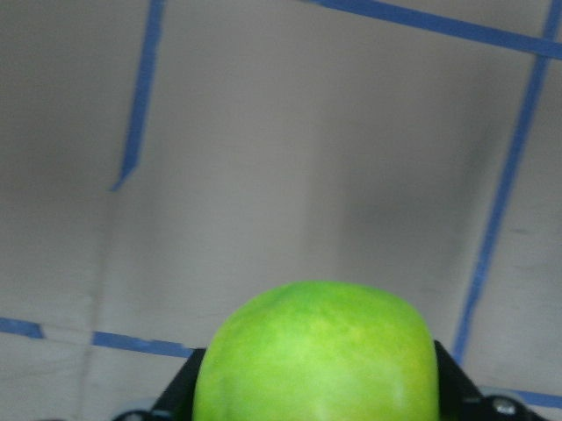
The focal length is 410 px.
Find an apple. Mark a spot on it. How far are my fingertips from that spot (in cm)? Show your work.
Where the fingertips would meet: at (312, 357), depth ≈ 16.0 cm
Apple: at (313, 350), depth ≈ 12.8 cm
Ahead = object depth - fingertip depth = 12.8 - 16.0 = -3.2 cm
Right of the fingertips ≈ -0.2 cm
Down from the fingertips ≈ -1.4 cm
Total distance = √(ahead² + right² + down²) = √((-3.2)² + (-0.2)² + (-1.4)²) = 3.5 cm
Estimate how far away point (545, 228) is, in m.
0.28
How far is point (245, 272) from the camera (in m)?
0.27
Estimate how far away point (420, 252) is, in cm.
27.4
